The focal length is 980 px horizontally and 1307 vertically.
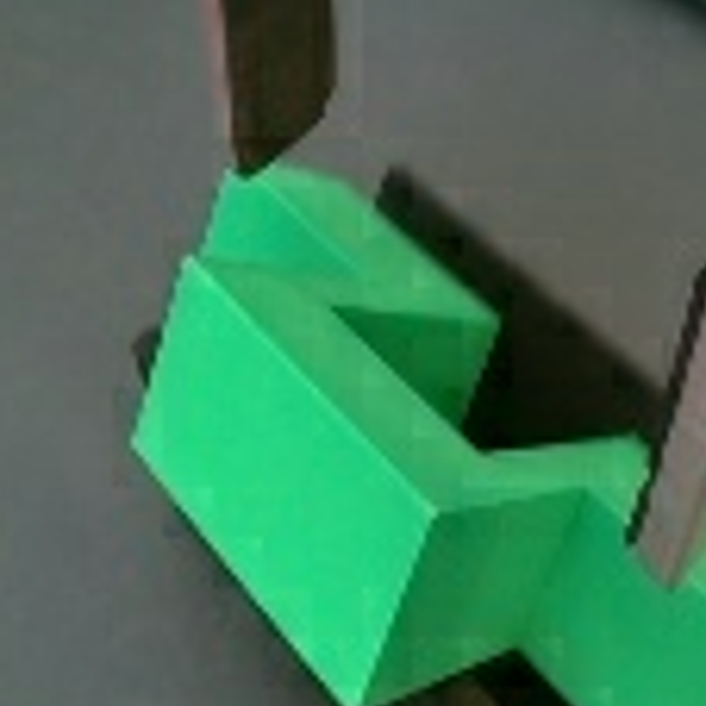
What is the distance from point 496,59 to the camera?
1.174ft

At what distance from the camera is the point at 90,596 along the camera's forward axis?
0.25 metres

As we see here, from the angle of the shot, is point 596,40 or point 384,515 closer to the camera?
point 384,515

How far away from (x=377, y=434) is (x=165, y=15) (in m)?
0.26

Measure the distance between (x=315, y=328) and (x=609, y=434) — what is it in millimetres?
87

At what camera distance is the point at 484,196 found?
320 mm

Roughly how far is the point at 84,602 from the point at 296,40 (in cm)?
13.6

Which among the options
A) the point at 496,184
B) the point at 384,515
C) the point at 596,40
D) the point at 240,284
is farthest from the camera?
the point at 596,40

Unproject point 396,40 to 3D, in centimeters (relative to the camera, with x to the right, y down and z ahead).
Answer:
(1.6, -8.4, 36.6)

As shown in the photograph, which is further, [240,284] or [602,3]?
[602,3]

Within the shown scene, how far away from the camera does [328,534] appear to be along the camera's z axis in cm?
15.6

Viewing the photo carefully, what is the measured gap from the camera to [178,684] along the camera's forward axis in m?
0.24

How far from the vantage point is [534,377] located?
24.5cm

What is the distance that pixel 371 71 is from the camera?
1.175ft

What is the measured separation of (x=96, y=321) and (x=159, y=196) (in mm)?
44

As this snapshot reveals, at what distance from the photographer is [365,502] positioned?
0.498 ft

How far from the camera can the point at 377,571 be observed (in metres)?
0.15

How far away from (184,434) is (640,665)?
91mm

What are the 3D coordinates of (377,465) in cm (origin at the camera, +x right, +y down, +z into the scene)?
(0.4, 1.3, 15.1)

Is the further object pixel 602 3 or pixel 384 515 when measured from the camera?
pixel 602 3

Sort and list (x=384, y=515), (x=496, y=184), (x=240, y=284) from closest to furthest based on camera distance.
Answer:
1. (x=384, y=515)
2. (x=240, y=284)
3. (x=496, y=184)

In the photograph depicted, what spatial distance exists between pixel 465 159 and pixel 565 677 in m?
0.17

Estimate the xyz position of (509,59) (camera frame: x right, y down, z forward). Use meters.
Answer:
(0.056, -0.078, 0.357)
